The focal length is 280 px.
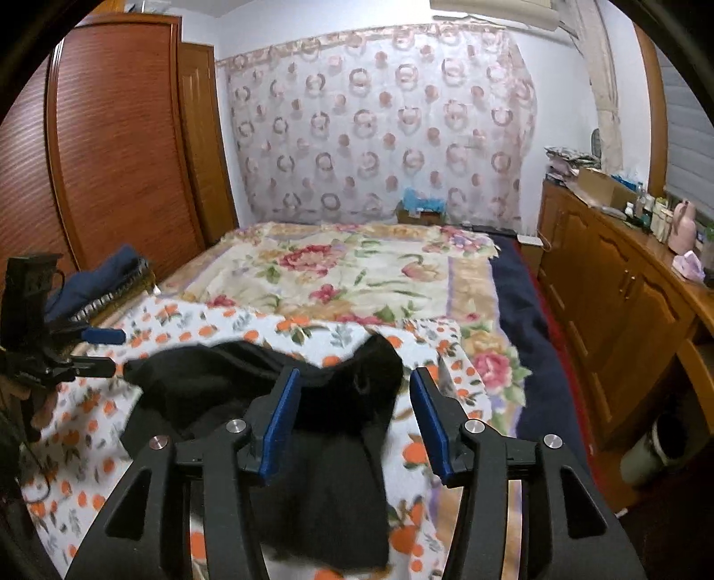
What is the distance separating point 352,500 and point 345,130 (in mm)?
1964

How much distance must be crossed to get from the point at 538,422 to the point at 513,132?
1.711 meters

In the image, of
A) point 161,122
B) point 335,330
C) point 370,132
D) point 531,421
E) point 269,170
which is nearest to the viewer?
point 335,330

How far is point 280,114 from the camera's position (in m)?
1.608

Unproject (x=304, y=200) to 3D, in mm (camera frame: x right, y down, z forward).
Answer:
(-403, -790, 1981)

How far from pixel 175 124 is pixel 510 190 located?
78.09 inches

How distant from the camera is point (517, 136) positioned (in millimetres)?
1298

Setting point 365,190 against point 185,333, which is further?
point 365,190

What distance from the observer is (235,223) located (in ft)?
6.950

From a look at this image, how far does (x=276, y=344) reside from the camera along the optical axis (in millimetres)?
303

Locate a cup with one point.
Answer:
[656,445]

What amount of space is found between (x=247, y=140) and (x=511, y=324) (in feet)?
7.068

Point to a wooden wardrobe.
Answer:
(111, 147)

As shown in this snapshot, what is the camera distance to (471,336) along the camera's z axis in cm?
64.3

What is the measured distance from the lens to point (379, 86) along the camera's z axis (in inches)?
54.26

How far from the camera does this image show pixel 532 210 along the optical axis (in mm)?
1562

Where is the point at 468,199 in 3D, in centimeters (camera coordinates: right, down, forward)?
(74.8, -69.9, 165.1)

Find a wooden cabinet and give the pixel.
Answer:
(625,303)

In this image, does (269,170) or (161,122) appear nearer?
(161,122)

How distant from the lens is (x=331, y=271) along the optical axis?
989mm

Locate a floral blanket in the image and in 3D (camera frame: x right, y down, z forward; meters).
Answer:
(357,272), at (0.001, -0.109, 0.963)
